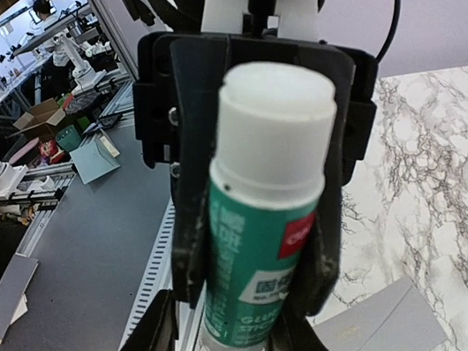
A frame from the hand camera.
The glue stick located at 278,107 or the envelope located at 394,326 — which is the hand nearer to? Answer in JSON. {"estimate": "glue stick"}
